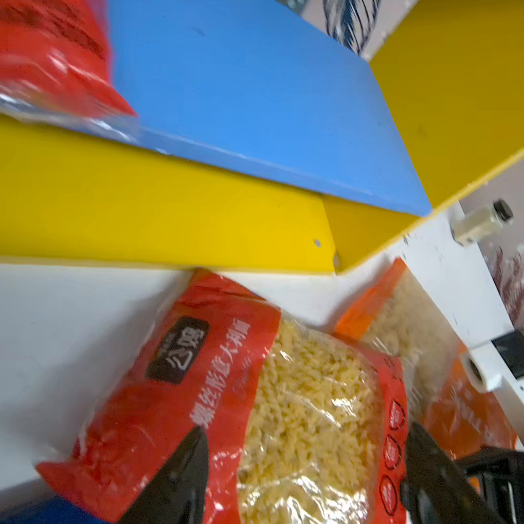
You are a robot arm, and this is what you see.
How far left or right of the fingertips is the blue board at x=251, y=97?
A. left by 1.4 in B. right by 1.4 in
A
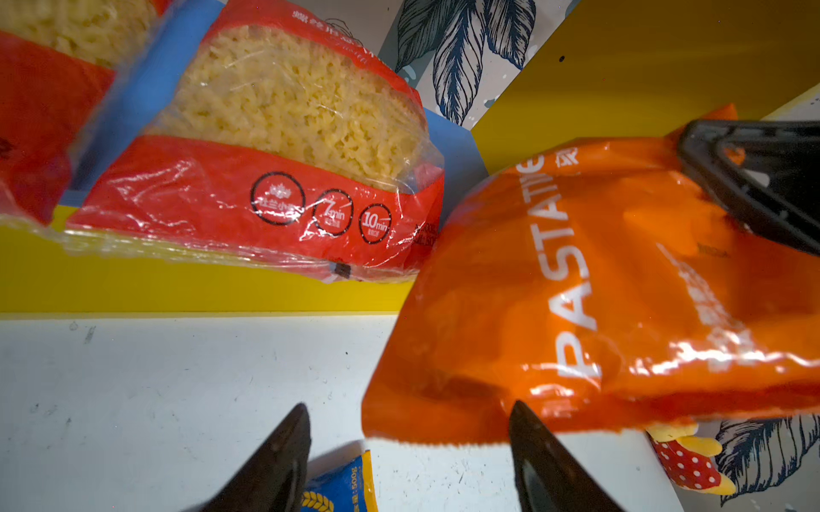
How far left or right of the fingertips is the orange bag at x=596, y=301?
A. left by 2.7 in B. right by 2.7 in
B
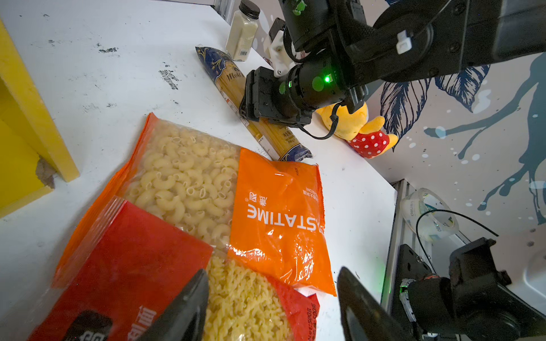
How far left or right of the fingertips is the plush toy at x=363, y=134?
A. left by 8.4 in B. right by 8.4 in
B
